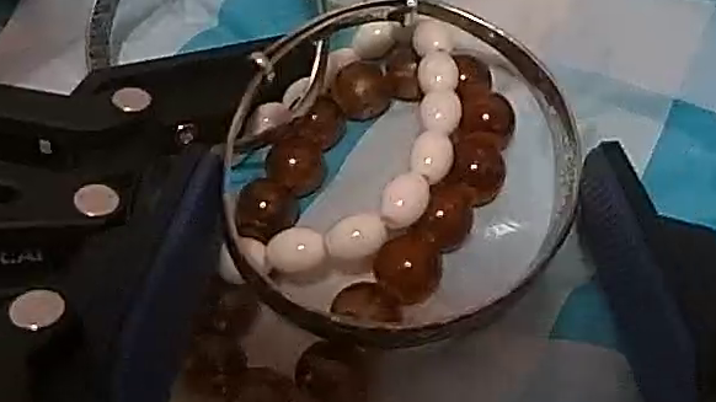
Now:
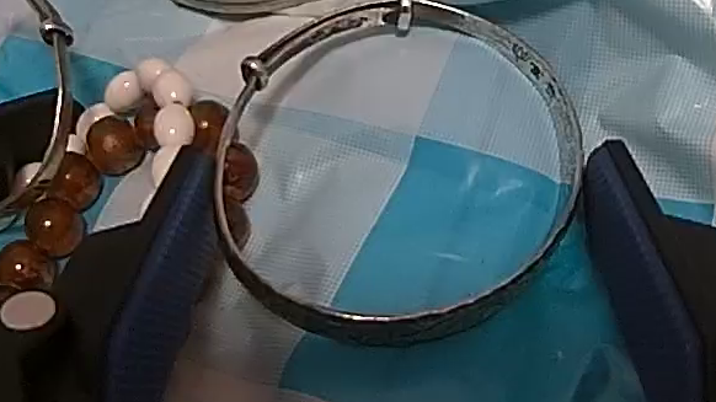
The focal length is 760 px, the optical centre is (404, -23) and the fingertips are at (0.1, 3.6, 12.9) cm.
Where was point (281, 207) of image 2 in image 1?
[541, 158]
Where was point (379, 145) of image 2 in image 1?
[639, 105]
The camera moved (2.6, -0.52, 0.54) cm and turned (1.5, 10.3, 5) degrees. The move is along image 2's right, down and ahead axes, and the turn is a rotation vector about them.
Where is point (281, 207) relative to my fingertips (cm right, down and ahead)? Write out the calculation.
Same point in image 1: (541, 158)
Lens distortion: too large to triangulate
Depth ≈ 12.7 cm
Right of the camera ≈ -2.1 cm
Down from the camera ≈ 4.0 cm
From the fingertips = (right, down, depth) − fingertips = (-2.1, 4.0, 12.7) − (0.1, 3.6, 12.9) = (-2.2, 0.4, -0.2) cm
Between the fingers? maybe
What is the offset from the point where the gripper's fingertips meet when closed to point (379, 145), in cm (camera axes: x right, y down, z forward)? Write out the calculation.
Same point in image 1: (639, 105)
Lens distortion: too large to triangulate
Depth ≈ 13.3 cm
Right of the camera = (x − centre x) × depth ÷ focal length = (379 − 404) × 13.3 ÷ 760 = -0.4 cm
Down from the camera = (y − centre y) × depth ÷ focal length = (145 − (-23)) × 13.3 ÷ 760 = 2.9 cm
From the fingertips = (right, down, depth) − fingertips = (-0.4, 2.9, 13.3) − (0.1, 3.6, 12.9) = (-0.5, -0.7, 0.4) cm
Between the fingers? maybe
